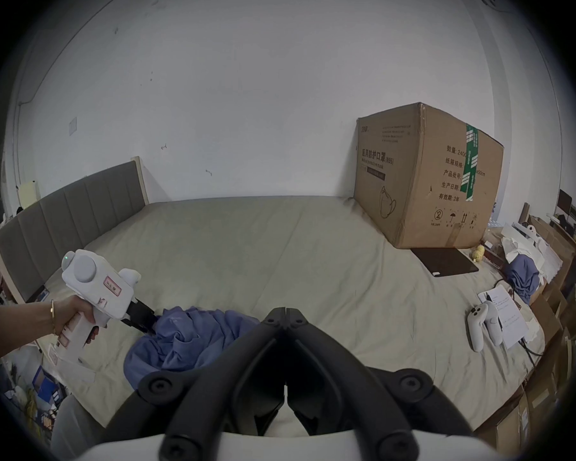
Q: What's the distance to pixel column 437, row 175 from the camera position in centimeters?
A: 43.8 cm
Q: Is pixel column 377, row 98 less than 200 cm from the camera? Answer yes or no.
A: yes
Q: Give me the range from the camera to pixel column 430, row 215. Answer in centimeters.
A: 50.1 cm
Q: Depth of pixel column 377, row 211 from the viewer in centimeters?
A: 73.9 cm
